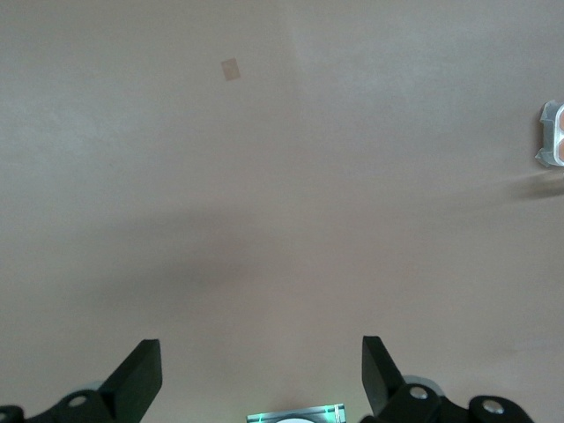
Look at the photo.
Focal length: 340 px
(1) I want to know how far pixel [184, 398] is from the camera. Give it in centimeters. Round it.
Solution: 65 centimeters
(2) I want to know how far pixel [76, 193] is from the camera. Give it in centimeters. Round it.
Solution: 56 centimeters
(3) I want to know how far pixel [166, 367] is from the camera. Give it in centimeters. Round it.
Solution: 63 centimeters
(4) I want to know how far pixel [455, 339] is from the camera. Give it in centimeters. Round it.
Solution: 62 centimeters
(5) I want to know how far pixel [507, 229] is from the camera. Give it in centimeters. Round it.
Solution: 57 centimeters
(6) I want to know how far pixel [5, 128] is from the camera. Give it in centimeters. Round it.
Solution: 54 centimeters
